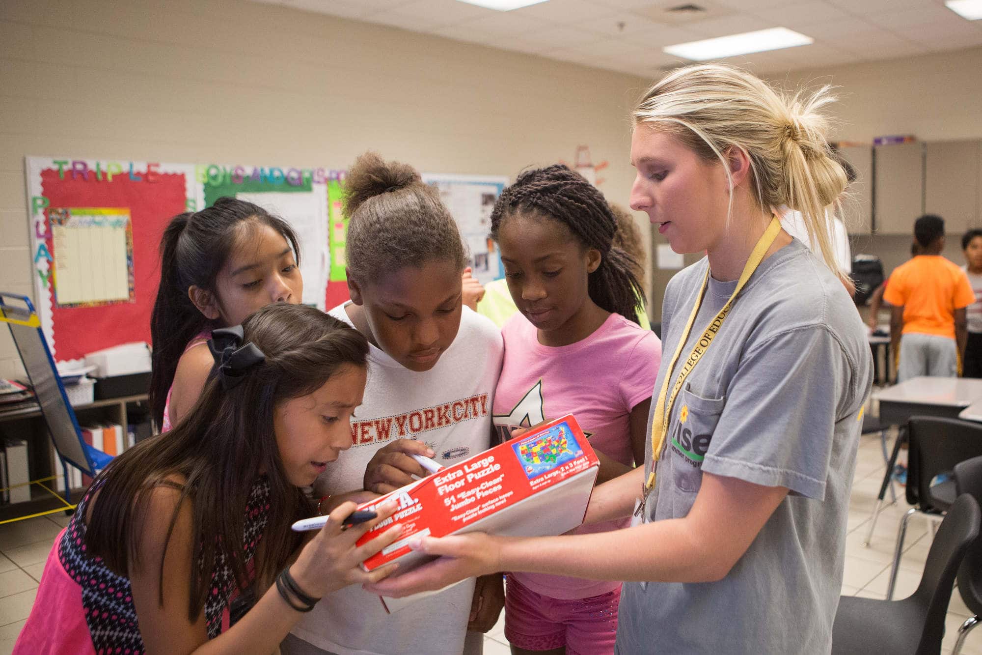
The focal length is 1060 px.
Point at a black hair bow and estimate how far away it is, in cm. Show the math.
Pixel: (232, 355)
Edges: (226, 327), (239, 382)
Size in the image = sqrt((239 - 226)**2 + (382 - 327)**2) = 57 px
Real size ~ 7.9 cm
Depth = focal length * real size / size in the image = 1060 * 7.9 / 57 = 146.9 cm
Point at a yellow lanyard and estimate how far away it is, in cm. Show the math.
Pixel: (696, 352)
Edges: (637, 514), (776, 216)
Size in the image = sqrt((776 - 637)**2 + (514 - 216)**2) = 329 px
Real size ~ 44.3 cm
Depth = focal length * real size / size in the image = 1060 * 44.3 / 329 = 142.7 cm
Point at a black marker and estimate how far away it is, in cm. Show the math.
Pixel: (324, 519)
Edges: (290, 526), (377, 515)
Size in the image = sqrt((377 - 290)**2 + (526 - 515)**2) = 88 px
Real size ~ 11.1 cm
Depth = focal length * real size / size in the image = 1060 * 11.1 / 88 = 133.7 cm
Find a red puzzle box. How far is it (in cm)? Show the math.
Pixel: (496, 493)
Edges: (358, 542), (596, 455)
Size in the image = sqrt((596 - 358)**2 + (542 - 455)**2) = 253 px
Real size ~ 31.6 cm
Depth = focal length * real size / size in the image = 1060 * 31.6 / 253 = 132.4 cm
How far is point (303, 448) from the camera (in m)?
1.53
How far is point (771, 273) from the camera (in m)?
1.35
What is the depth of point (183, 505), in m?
1.45
